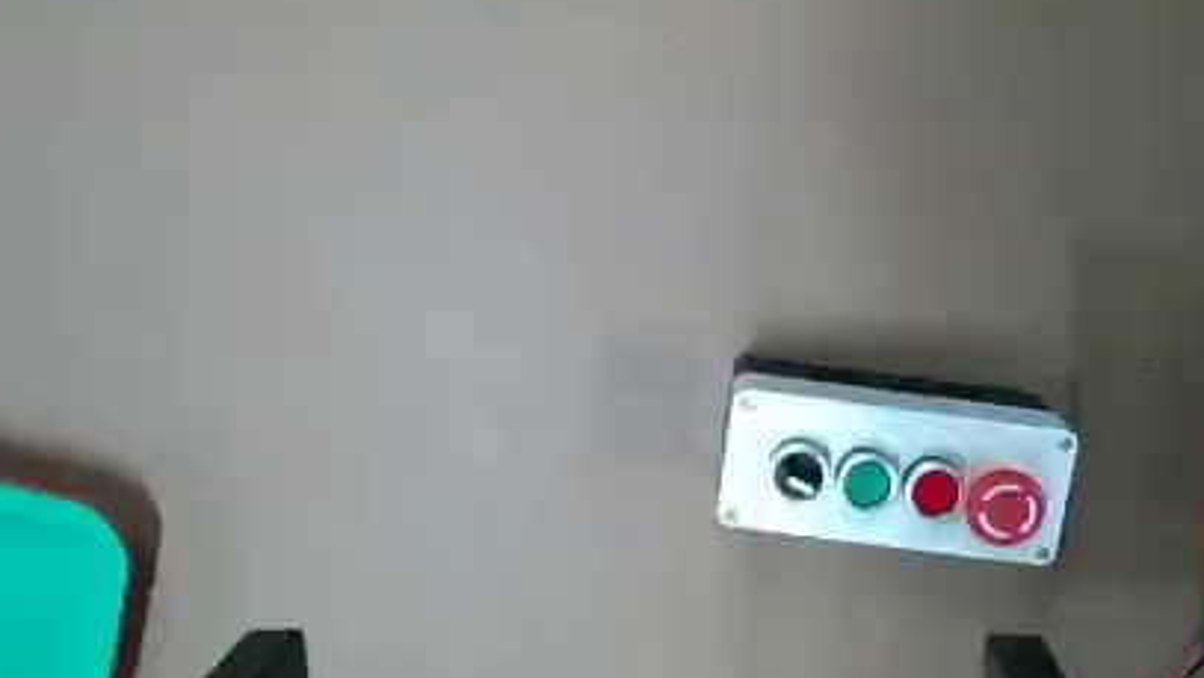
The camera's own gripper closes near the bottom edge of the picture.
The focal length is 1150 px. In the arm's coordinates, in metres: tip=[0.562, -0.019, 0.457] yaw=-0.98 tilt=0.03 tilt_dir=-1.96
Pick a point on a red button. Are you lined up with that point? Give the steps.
Red button: at (1010, 498)
Spot straight below the gripper: (697, 242)
Offset right in the picture ≈ 0.149 m
Offset up in the picture ≈ -0.114 m
Picture right, in the arm's axes = (cos(yaw), sin(yaw)) = (cos(-0.98), sin(-0.98)) = (0.557, -0.830)
Picture up, in the arm's axes = (-sin(yaw), cos(yaw)) = (0.830, 0.557)
Move = offset right · picture right + offset up · picture up = 0.149 · (0.557, -0.830) + (-0.114) · (0.830, 0.557) = (-0.012, -0.187) m
Target = tip + move = (0.562, -0.019) + (-0.012, -0.187) = (0.550, -0.206) m
Distance to move = √((-0.012)² + (-0.187)²) = 0.187 m
Lined up (within 0.02 m)? 0.187 ≥ 0.02, so no
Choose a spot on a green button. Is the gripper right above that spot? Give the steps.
Green button: at (865, 472)
Spot straight below the gripper: (697, 242)
Offset right in the picture ≈ 0.081 m
Offset up in the picture ≈ -0.102 m
Picture right, in the arm's axes = (cos(yaw), sin(yaw)) = (cos(-0.98), sin(-0.98)) = (0.557, -0.830)
Picture up, in the arm's axes = (-sin(yaw), cos(yaw)) = (0.830, 0.557)
Move = offset right · picture right + offset up · picture up = 0.081 · (0.557, -0.830) + (-0.102) · (0.830, 0.557) = (-0.040, -0.124) m
Target = tip + move = (0.562, -0.019) + (-0.040, -0.124) = (0.522, -0.143) m
Distance to move = √((-0.040)² + (-0.124)²) = 0.130 m
Lined up (within 0.02 m)? 0.130 ≥ 0.02, so no
